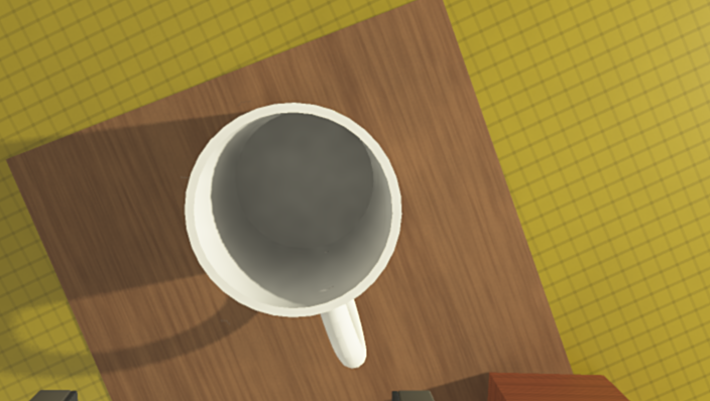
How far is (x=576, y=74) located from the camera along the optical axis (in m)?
0.315

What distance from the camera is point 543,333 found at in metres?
0.332

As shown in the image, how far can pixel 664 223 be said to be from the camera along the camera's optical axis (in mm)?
327

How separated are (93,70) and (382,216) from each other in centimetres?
16.1

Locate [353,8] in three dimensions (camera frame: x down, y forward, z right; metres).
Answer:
(-0.090, 0.307, -0.001)

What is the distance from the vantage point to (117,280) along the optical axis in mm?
320

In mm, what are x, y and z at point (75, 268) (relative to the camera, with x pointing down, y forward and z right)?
(34, 318, -138)

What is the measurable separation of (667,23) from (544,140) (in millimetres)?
78

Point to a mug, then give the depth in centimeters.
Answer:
[296, 216], 31.5 centimeters

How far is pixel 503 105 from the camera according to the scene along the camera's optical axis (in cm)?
31.6

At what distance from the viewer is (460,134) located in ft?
1.038

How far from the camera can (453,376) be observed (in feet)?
1.093

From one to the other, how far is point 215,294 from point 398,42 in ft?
0.497

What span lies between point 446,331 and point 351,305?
2.49 inches

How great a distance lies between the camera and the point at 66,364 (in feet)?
1.069
